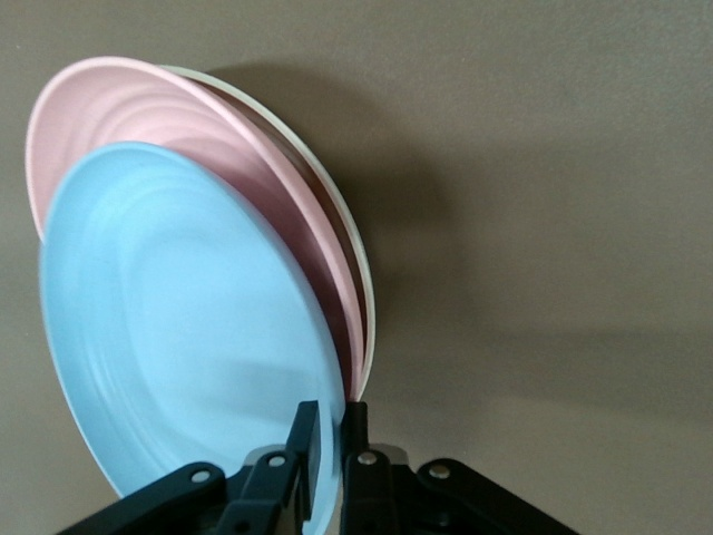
The distance between the camera and the beige plate at (355, 258) comes out to 17.8cm.
The distance from the camera to point (586, 263) is 15.6cm.
In this image, the depth of the blue plate at (178, 324) is roughly 21.0cm.
Between point (695, 276) and the pink plate at (133, 107), the one closer to the camera is point (695, 276).
The real-world distance between the beige plate at (355, 258) and the blue plate at (178, 324) is approximately 9.8cm.
Looking through the camera, point (368, 447) is about 12.5cm away.
From the lens, point (54, 217) is about 19.6cm away.
